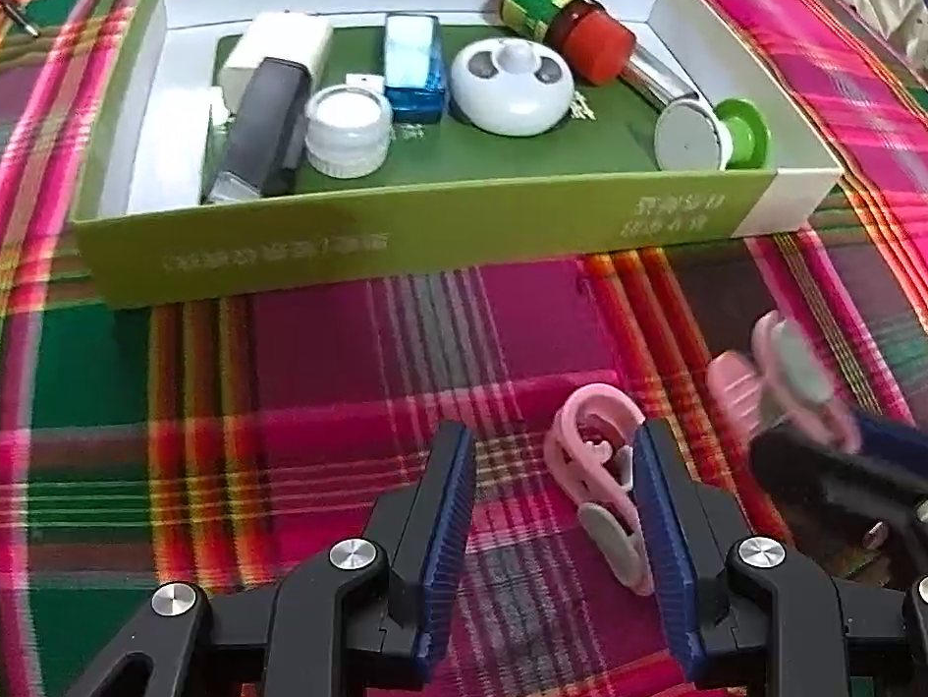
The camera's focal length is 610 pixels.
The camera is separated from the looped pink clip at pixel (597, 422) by 14.5 centimetres.
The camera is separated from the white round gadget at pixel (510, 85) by 20.4 centimetres.
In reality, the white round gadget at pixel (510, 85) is 4.4 centimetres wide.
